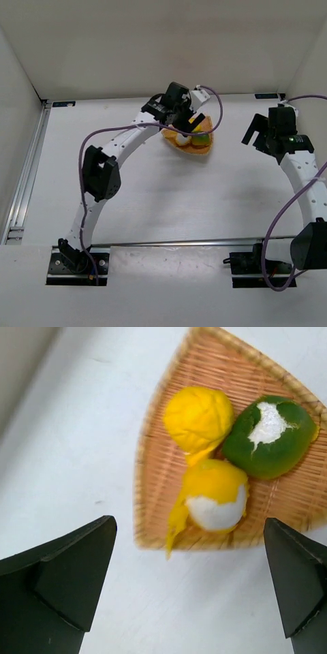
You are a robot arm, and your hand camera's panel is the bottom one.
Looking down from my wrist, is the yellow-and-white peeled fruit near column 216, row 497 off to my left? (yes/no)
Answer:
No
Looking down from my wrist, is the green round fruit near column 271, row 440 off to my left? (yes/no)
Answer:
No
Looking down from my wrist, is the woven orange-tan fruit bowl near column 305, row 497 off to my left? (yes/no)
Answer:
No
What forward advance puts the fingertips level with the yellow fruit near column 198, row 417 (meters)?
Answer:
Roughly 0.108 m ahead of the tips.
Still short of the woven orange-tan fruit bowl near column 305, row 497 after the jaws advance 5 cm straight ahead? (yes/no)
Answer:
Yes
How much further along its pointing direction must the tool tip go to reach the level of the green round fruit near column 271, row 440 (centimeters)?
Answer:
That'd be 8.2 cm.
